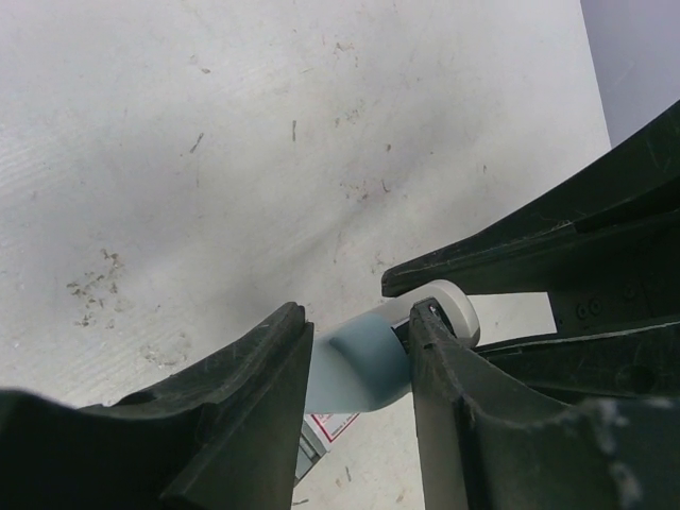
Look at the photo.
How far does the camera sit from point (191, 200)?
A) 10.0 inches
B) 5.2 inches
A)

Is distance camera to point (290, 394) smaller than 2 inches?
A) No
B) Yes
A)

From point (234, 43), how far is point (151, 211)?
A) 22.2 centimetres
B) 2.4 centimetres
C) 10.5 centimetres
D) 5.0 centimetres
C)

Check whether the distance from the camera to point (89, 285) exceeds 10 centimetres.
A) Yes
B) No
A)

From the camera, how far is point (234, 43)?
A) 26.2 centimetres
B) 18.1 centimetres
A)

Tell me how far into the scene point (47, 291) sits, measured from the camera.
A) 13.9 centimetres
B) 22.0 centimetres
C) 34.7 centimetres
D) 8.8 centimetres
B)

